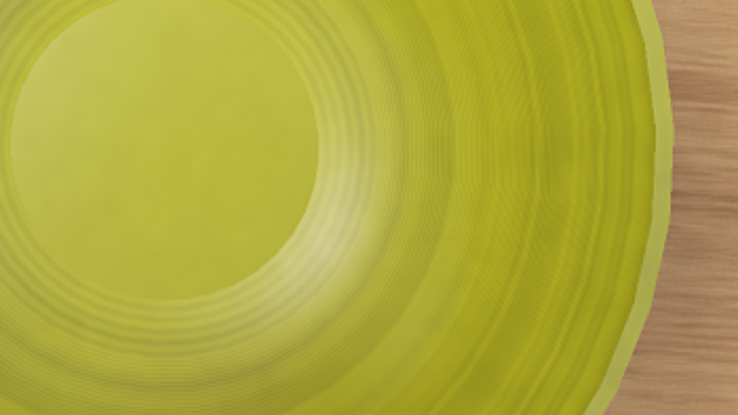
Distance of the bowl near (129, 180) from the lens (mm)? 207 mm
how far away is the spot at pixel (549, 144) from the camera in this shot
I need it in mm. 184 mm
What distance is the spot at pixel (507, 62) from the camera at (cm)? 18.7 cm
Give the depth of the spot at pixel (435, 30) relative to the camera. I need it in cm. 19.6 cm
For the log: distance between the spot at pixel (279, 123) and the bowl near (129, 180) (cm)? 3.6 cm
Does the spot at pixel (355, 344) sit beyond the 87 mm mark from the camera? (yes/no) Yes
